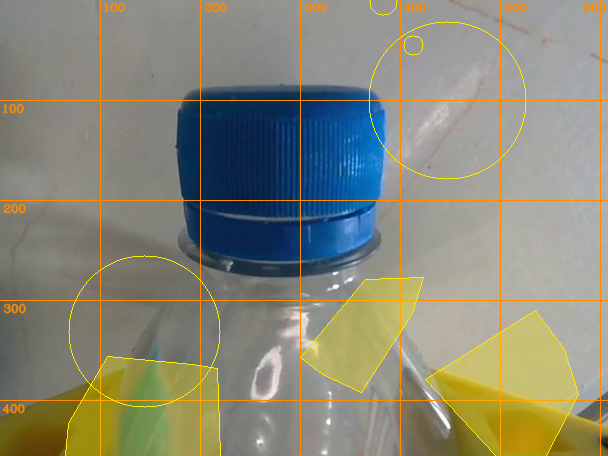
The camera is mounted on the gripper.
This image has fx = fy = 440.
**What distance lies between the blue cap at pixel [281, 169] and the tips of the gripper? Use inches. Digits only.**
2.1

